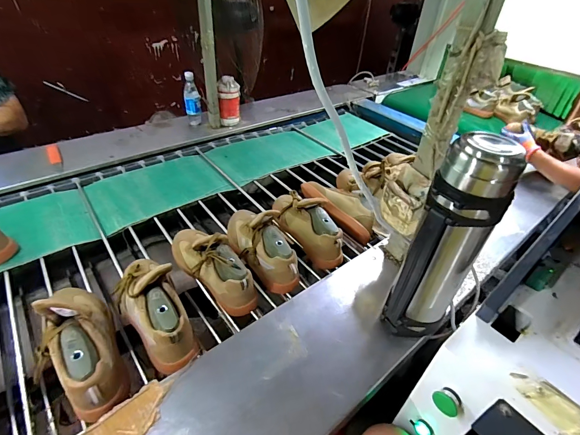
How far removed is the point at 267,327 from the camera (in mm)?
661

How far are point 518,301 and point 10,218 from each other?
4.110ft

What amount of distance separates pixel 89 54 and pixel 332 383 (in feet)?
7.785

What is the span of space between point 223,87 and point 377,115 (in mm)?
819

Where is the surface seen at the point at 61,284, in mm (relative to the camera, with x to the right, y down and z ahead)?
(-780, 229, 1117)

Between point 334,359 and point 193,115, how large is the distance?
109.1 cm

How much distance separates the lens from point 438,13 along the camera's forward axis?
5.907 feet

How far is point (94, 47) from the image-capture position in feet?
6.694

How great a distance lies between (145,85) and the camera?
2321mm

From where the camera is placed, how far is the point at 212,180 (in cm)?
110.2

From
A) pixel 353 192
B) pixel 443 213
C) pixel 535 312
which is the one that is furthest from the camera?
pixel 353 192

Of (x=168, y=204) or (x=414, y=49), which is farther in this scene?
(x=414, y=49)

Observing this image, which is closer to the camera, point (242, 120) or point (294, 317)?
point (294, 317)

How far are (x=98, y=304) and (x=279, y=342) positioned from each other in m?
0.374

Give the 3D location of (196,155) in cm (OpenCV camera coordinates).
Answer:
(-35.4, -23.5, 123.1)

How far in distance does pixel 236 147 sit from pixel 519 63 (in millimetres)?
1630

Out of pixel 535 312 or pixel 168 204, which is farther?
pixel 168 204

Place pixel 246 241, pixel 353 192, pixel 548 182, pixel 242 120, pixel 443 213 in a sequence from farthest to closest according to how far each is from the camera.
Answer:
pixel 242 120
pixel 548 182
pixel 353 192
pixel 246 241
pixel 443 213

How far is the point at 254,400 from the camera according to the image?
54.9 centimetres

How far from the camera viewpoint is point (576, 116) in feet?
5.086

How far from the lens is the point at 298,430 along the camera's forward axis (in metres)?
0.527

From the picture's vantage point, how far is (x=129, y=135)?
1.244m

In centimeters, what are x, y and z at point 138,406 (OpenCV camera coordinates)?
(-24.4, 30.6, 52.9)
